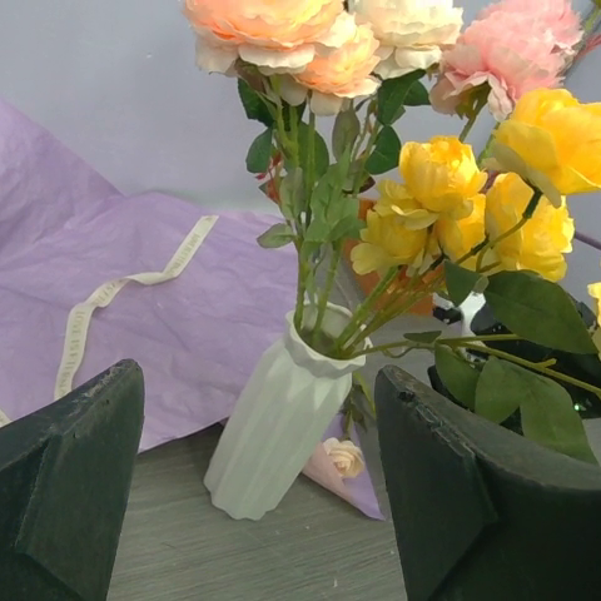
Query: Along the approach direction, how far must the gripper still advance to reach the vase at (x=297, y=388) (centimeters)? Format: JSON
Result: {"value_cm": 13.4}
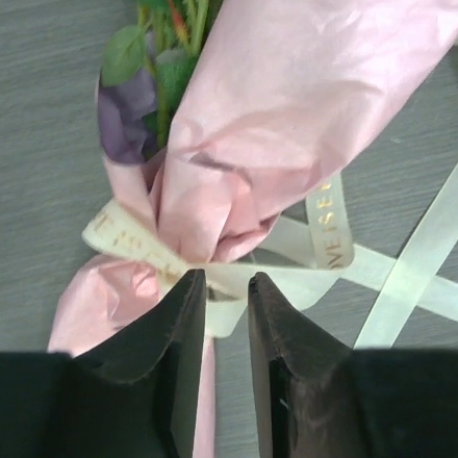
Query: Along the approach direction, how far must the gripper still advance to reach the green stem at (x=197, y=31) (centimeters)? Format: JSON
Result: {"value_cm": 12.5}
